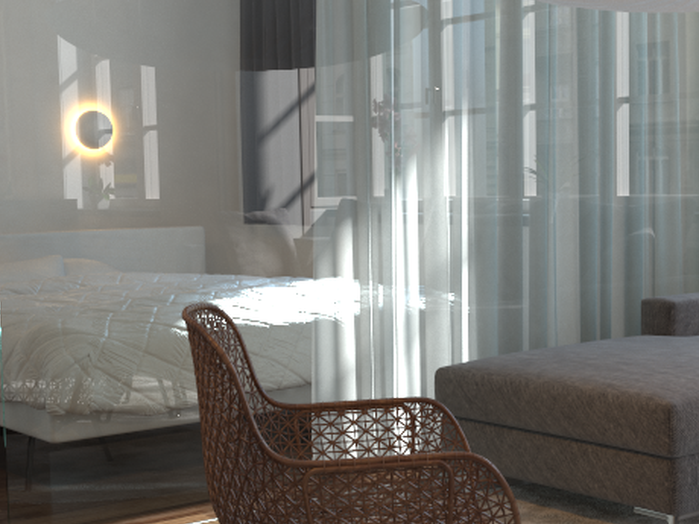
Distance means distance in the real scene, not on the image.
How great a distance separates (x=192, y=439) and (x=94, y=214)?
0.71 metres

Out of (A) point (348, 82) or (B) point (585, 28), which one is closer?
(A) point (348, 82)

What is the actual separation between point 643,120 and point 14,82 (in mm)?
2442

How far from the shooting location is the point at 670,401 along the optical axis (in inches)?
136

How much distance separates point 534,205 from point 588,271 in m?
0.37

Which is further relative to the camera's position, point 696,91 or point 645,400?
point 696,91

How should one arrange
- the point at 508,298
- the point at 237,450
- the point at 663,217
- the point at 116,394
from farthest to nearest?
the point at 663,217 → the point at 508,298 → the point at 116,394 → the point at 237,450

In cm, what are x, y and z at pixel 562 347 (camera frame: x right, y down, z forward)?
(69, 28, 433)

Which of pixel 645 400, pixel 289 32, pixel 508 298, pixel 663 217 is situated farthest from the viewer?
pixel 663 217

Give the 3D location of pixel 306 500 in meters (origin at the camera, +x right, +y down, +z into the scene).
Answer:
(-0.08, 0.47, 2.64)

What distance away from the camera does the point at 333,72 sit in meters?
4.16

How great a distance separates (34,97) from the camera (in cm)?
360

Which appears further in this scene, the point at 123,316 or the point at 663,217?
the point at 663,217

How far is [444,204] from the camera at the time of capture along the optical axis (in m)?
4.44

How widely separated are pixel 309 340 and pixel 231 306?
0.30 meters

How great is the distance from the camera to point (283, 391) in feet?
13.4

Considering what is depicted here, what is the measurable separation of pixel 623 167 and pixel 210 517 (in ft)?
6.75

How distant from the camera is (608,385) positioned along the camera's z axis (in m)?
3.66

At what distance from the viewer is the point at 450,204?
14.6 feet

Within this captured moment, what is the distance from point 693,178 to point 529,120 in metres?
0.91

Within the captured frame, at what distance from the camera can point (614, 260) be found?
4942 millimetres

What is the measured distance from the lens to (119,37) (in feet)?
12.2

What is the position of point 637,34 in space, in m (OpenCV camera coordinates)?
(1.07, -0.85, 4.96)
